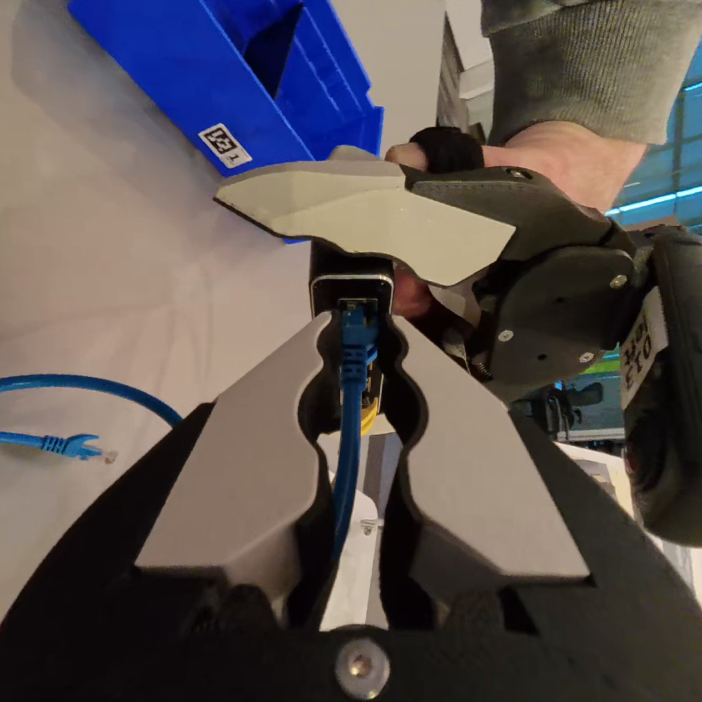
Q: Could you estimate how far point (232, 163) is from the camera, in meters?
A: 0.430 meters
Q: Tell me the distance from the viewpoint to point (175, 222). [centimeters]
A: 38.8 centimeters
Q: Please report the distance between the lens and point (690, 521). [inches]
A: 4.6 inches
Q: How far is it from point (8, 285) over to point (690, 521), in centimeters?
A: 34.3 centimeters
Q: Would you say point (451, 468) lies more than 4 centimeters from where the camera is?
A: Yes
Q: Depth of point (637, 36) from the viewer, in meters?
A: 0.182 meters
